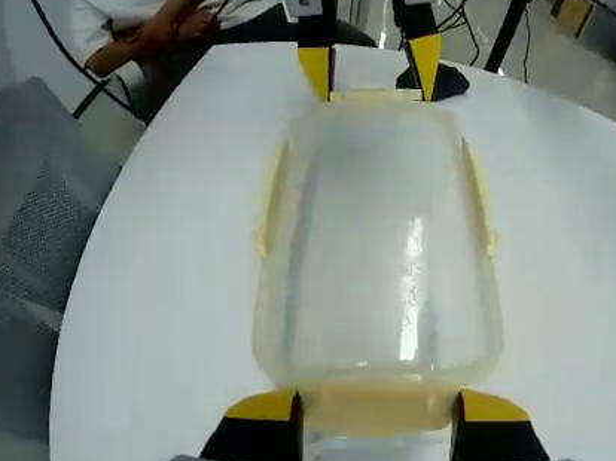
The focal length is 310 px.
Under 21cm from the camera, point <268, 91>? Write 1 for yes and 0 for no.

0

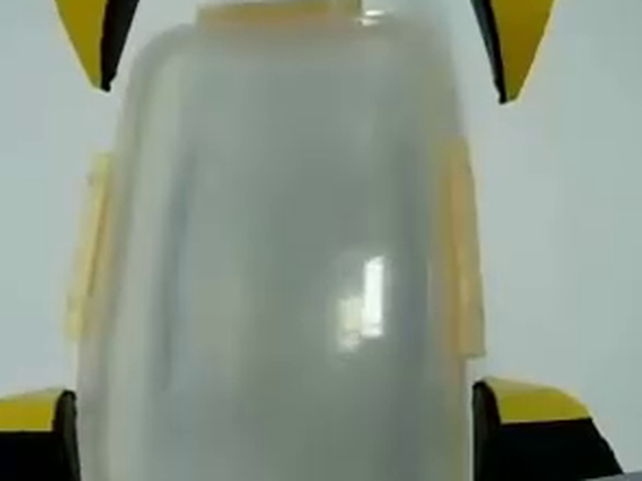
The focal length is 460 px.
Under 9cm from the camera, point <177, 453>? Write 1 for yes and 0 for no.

0

